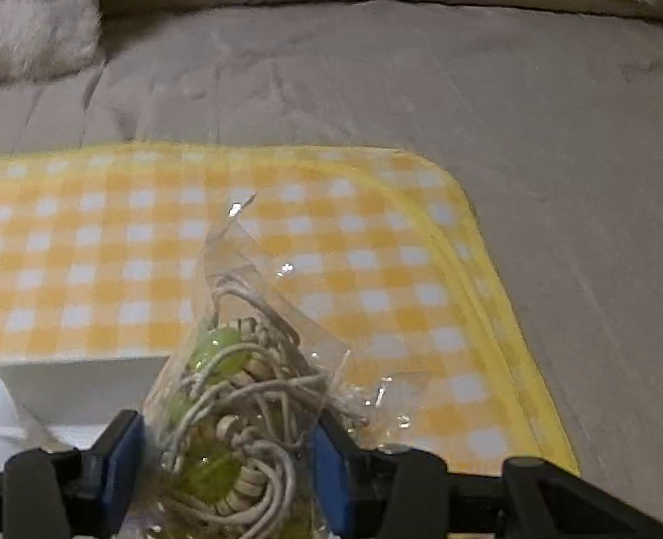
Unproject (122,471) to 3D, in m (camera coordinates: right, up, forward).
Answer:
(-0.041, -0.041, 0.113)

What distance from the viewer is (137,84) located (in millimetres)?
598

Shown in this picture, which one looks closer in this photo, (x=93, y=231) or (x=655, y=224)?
(x=93, y=231)

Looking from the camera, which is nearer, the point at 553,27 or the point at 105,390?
the point at 105,390

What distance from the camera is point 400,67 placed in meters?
0.66

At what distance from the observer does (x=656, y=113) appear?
640mm

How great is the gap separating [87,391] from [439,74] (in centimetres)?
52.3

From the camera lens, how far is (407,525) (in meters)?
0.08

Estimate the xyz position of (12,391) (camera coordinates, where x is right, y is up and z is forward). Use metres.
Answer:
(-0.164, -0.064, 0.282)

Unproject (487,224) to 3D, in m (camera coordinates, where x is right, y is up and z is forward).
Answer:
(0.123, 0.035, 0.468)

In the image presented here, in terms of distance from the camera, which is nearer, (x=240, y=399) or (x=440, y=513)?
(x=440, y=513)

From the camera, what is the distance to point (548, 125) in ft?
1.94

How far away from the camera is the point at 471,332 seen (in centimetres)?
38.7

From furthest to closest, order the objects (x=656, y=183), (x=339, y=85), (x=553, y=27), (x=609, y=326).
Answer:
(x=553, y=27) → (x=339, y=85) → (x=656, y=183) → (x=609, y=326)

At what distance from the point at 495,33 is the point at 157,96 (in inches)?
17.97

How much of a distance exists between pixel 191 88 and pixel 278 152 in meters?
0.15

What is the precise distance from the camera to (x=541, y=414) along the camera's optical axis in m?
0.34

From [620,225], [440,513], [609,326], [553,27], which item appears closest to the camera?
[440,513]

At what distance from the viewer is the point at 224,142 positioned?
1.716ft

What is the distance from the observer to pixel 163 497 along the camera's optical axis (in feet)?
0.42

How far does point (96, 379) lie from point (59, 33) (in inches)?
18.66

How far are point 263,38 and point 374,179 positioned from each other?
1.038 ft

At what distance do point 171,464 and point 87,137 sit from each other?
0.46 m
